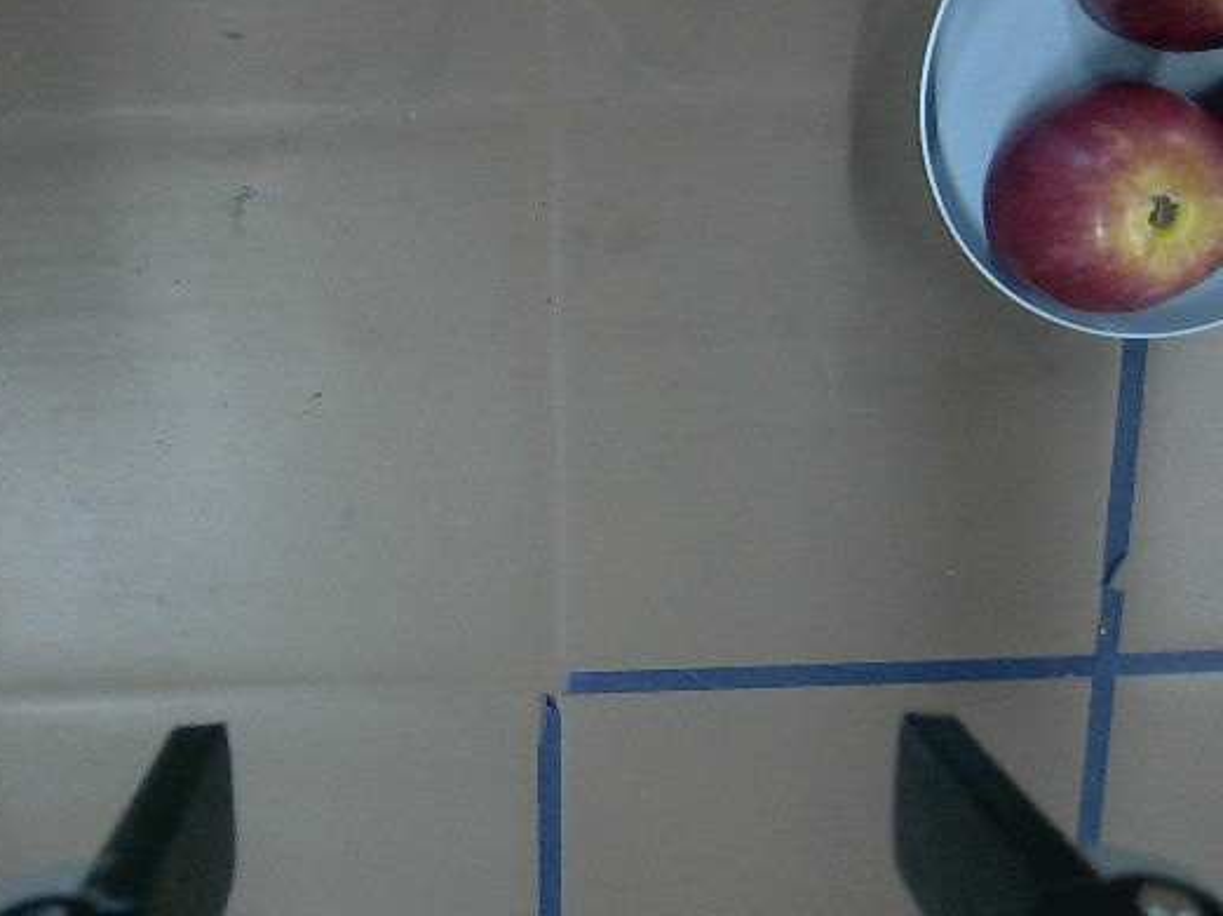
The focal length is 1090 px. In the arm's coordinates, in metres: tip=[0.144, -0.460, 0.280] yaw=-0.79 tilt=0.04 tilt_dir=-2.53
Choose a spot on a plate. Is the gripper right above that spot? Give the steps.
Plate: pixel (1017, 45)
Spot straight below the gripper: (513, 406)
Error right in the picture ≈ 0.190 m
Error up in the picture ≈ 0.136 m
Picture right, in the arm's axes = (cos(yaw), sin(yaw)) = (cos(-0.79), sin(-0.79)) = (0.704, -0.710)
Picture up, in the arm's axes = (-sin(yaw), cos(yaw)) = (0.710, 0.704)
Move = error right · picture right + error up · picture up = 0.190 · (0.704, -0.710) + 0.136 · (0.710, 0.704) = (0.230, -0.039) m
Target = tip + move = (0.144, -0.460) + (0.230, -0.039) = (0.374, -0.499) m
Length of the move = √(0.230² + (-0.039)²) = 0.233 m
Lined up (within 0.02 m)? 0.233 ≥ 0.02, so no
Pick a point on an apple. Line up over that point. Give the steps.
Apple: pixel (1099, 189)
Spot straight below the gripper: (513, 406)
Error right in the picture ≈ 0.193 m
Error up in the picture ≈ 0.082 m
Picture right, in the arm's axes = (cos(yaw), sin(yaw)) = (cos(-0.79), sin(-0.79)) = (0.704, -0.710)
Picture up, in the arm's axes = (-sin(yaw), cos(yaw)) = (0.710, 0.704)
Move = error right · picture right + error up · picture up = 0.193 · (0.704, -0.710) + 0.082 · (0.710, 0.704) = (0.194, -0.079) m
Target = tip + move = (0.144, -0.460) + (0.194, -0.079) = (0.338, -0.539) m
Length of the move = √(0.194² + (-0.079)²) = 0.209 m
Lined up before the move (within 0.02 m)? 0.209 ≥ 0.02, so no
